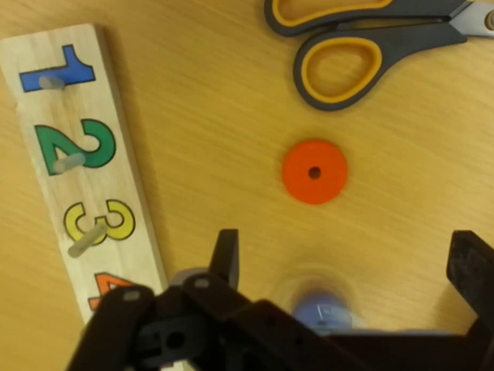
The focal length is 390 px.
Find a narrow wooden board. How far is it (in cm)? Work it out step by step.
Position in the image: (70, 116)
Opposite edges: (39, 182), (132, 152)
Size in the image = √((132 - 39)² + (182 - 152)²) = 98 px
Real size ≈ 5.5 cm
Depth = focal length × real size / size in the image = 390 × 5.5 / 98 = 21.9 cm
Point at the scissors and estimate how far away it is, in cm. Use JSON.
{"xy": [461, 17], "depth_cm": 20.0}
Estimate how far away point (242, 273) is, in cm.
24.7
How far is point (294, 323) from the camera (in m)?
0.091
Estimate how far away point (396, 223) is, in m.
0.239
